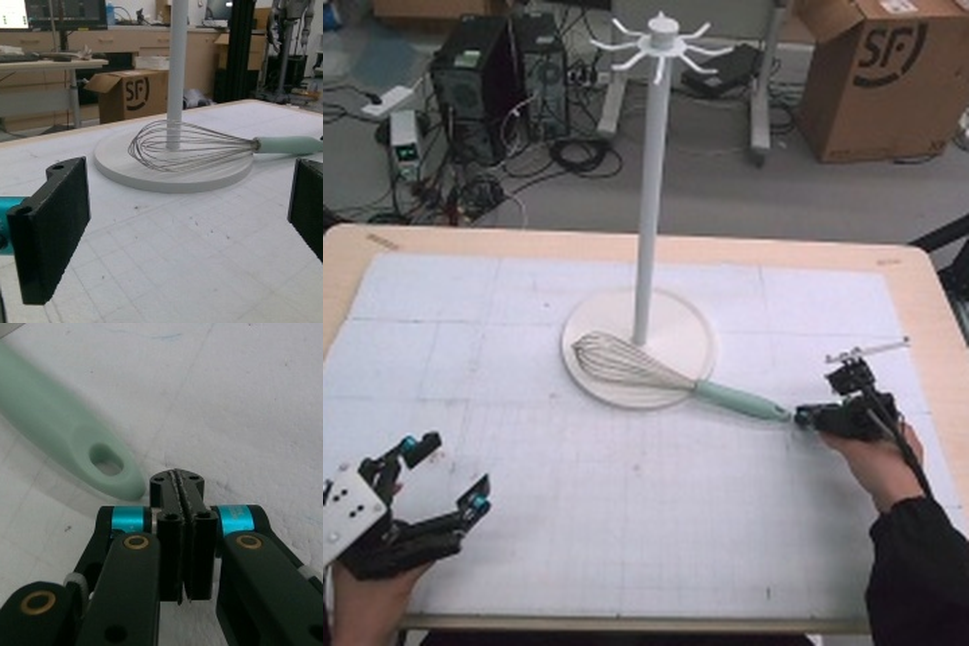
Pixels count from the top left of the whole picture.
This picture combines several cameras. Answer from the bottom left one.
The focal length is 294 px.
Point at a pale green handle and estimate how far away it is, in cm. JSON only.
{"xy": [26, 404], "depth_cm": 12.3}
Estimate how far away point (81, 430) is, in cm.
11.7
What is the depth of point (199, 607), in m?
0.101
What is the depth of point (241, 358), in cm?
12.3
